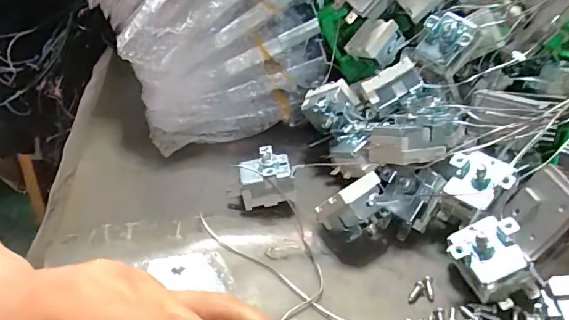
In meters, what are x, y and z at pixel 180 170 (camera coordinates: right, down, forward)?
(-0.080, 0.008, 0.352)

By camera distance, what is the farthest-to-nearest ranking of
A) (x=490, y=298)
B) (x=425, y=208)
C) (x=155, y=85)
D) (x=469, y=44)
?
(x=155, y=85)
(x=469, y=44)
(x=425, y=208)
(x=490, y=298)

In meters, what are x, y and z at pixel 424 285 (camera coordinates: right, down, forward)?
(0.077, 0.069, 0.257)

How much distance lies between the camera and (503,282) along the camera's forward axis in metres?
0.240

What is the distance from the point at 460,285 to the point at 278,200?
12.3cm

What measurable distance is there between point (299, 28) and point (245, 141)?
10.2cm

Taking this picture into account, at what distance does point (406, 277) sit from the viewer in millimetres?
263

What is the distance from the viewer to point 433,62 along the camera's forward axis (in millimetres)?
332

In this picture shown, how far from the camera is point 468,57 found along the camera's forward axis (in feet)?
1.130

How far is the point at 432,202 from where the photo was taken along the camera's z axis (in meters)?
0.287

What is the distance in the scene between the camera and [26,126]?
104.2 cm

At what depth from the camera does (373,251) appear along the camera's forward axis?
0.285 m

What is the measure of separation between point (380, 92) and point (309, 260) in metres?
0.122

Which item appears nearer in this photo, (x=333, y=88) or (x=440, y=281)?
(x=440, y=281)

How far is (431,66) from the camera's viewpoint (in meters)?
0.334

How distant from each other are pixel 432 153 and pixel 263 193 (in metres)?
0.109

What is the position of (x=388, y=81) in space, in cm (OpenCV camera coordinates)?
(6.9, -5.3, 31.7)

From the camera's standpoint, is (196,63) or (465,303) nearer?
(465,303)

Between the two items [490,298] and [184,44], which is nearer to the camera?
[490,298]

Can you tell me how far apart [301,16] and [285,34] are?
0.080 ft

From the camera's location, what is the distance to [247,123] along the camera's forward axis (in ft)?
1.311

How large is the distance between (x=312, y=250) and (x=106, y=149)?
0.668 ft

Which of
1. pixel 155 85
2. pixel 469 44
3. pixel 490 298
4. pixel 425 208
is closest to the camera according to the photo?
pixel 490 298
